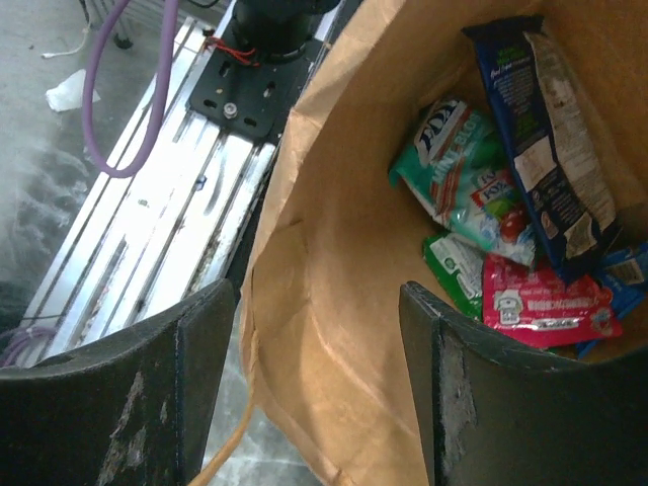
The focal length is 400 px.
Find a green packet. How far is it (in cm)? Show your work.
Location: (456, 265)
Edges: (443, 287), (483, 260)
Size in pixels = √((483 - 443)² + (287 - 260)²) = 48 px
Physical size ≈ 3.9 cm
Depth = focal length × physical size / size in pixels = 400 × 3.9 / 48 = 32.5 cm
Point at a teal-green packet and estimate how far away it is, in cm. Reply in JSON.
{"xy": [456, 172], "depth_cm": 30.5}
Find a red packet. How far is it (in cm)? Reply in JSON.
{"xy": [542, 302], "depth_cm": 28.4}
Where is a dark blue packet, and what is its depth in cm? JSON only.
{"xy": [547, 142], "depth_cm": 28.2}
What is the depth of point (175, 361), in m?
0.094
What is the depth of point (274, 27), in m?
0.301
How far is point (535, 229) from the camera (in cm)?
27.5
